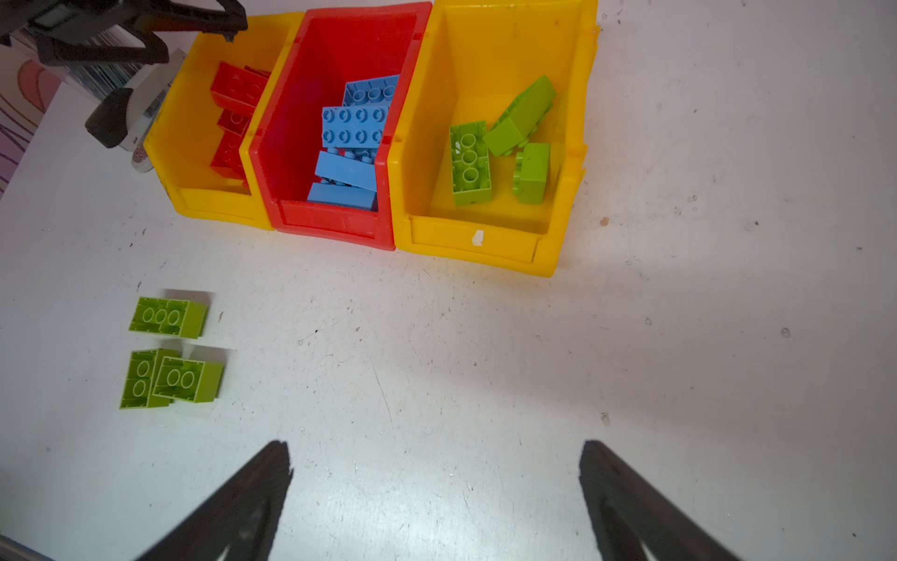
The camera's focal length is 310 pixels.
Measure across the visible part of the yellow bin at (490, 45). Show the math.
Physical size ≈ 12.0 cm
Opposite edges: (403, 107), (582, 140)
Size in pixels = √((582 - 403)² + (140 - 107)²) = 182 px
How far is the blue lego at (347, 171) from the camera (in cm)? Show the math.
Physical size ≈ 2.9 cm
Opposite edges: (345, 184), (352, 150)
Size in pixels = √((352 - 345)² + (184 - 150)²) = 35 px
Distance from the camera = focal length × physical size / size in pixels = 310 × 2.9 / 35 = 25.7 cm
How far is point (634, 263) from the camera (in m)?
0.23
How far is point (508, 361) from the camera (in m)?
0.24
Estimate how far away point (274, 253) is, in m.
0.32
